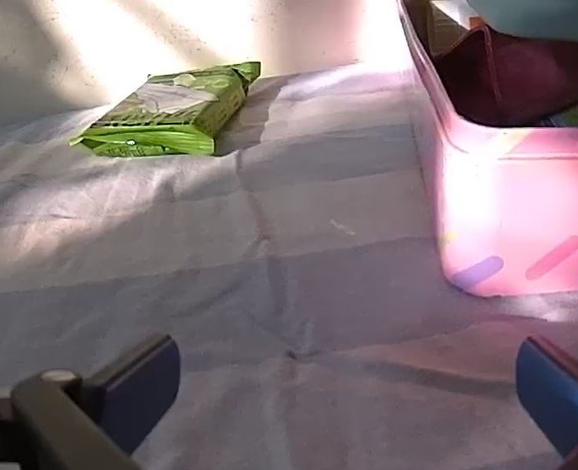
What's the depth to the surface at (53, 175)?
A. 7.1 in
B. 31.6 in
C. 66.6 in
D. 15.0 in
D. 15.0 in
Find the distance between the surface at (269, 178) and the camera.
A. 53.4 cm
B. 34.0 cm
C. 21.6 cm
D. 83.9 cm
B. 34.0 cm
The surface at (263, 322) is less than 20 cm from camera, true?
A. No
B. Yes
A. No
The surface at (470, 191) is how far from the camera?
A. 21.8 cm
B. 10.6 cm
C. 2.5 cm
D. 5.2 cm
A. 21.8 cm
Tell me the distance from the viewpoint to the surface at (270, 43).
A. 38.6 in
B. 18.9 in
B. 18.9 in
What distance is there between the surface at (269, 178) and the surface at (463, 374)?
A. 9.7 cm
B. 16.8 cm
B. 16.8 cm
